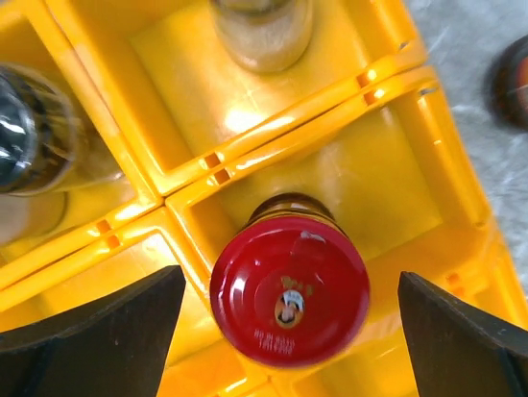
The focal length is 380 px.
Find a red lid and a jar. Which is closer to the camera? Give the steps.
Red lid: pixel (289, 287), depth: about 15.0 cm
Jar: pixel (265, 34), depth: about 19.7 cm
Depths: 15.0 < 19.7
Closer: red lid
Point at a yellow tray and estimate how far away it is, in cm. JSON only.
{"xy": [174, 114], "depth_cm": 26.3}
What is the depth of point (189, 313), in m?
0.29
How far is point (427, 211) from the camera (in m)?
0.28
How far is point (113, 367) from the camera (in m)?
0.10
